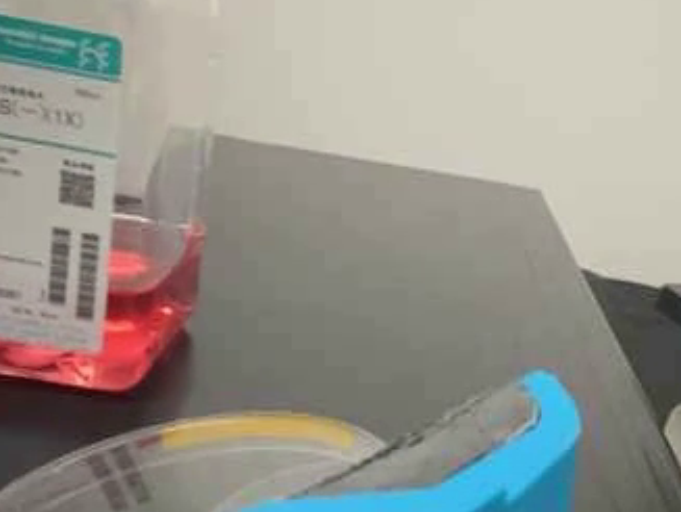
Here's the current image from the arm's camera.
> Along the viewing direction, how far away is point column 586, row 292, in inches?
17.5 in
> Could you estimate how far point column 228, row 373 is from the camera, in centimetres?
30.4 cm
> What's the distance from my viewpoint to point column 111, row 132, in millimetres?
256 mm
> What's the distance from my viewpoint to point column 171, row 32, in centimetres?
26.5 cm
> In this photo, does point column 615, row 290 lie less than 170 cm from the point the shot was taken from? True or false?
true
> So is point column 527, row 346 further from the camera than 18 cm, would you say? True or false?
true
